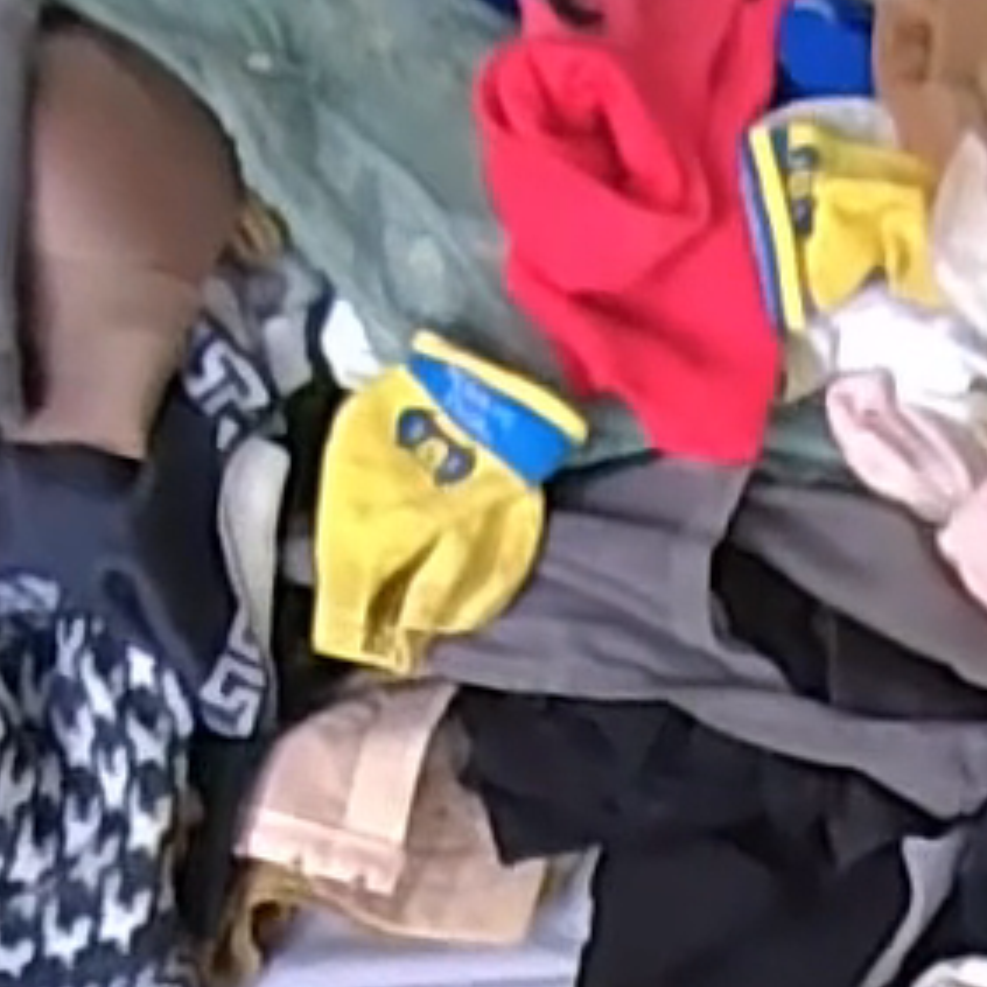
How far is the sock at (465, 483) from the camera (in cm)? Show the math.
Endpoints: (490, 361), (363, 668)
Real span ≈ 9.1 cm
Span in pixels = √((490 - 363)² + (668 - 361)²) = 332 px
Focal length ≈ 2140 px
Distance from the camera = focal length · real span / span in pixels = 2140 · 9.1 / 332 = 58.7 cm
